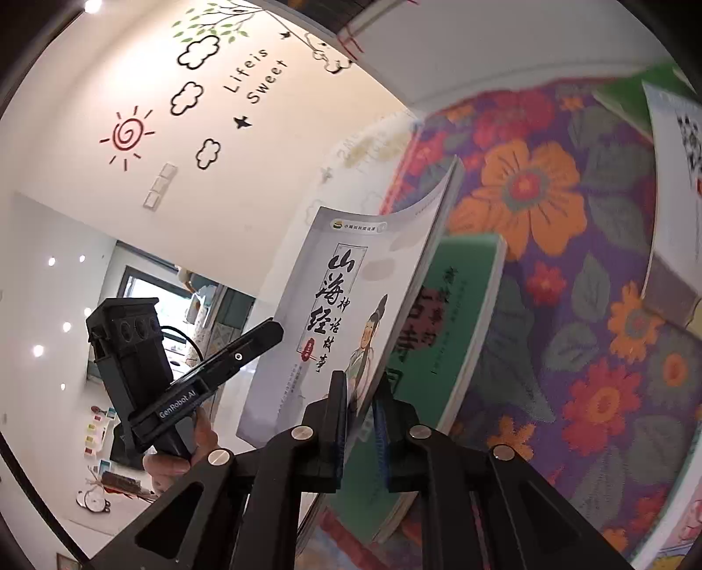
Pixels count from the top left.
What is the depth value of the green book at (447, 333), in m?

0.159 m

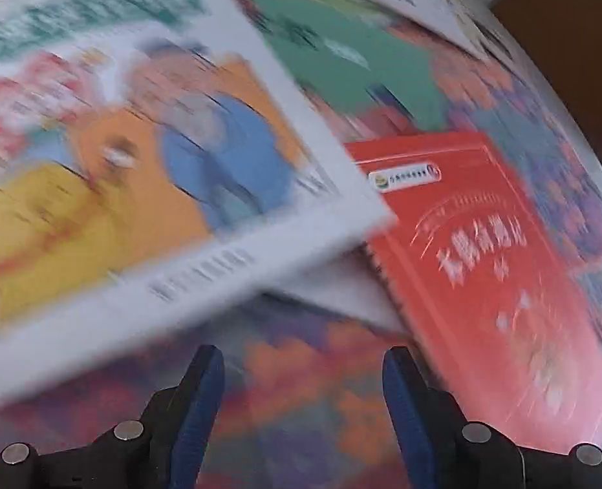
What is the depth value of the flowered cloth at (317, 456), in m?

0.127 m

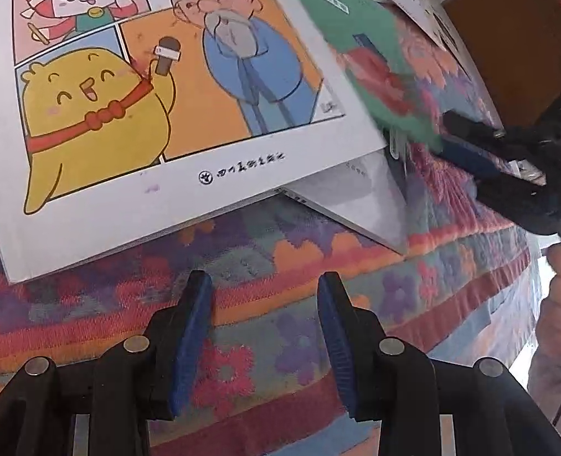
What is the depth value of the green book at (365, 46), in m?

0.219 m

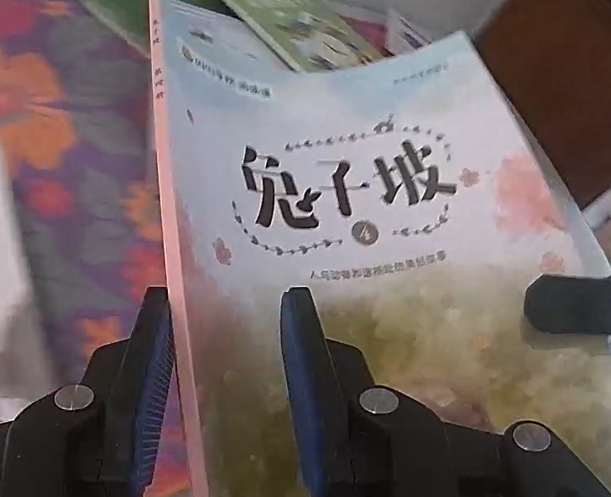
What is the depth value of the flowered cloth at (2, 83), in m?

0.292 m

